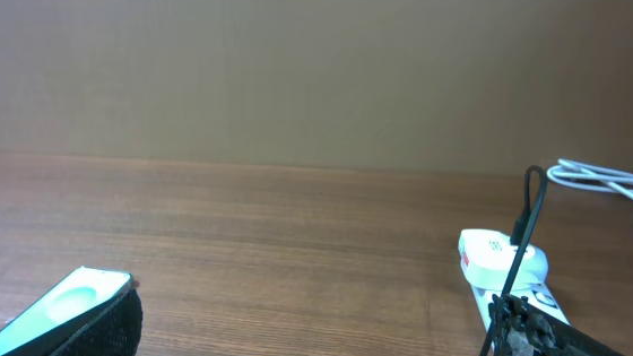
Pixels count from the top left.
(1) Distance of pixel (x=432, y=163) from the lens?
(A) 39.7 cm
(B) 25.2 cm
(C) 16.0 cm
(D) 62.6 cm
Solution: (D)
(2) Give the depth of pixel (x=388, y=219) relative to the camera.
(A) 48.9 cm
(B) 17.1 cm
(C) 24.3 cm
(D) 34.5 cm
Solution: (A)
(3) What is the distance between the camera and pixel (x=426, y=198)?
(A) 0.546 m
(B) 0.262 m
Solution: (A)
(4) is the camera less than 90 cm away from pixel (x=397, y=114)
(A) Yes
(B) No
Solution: (A)
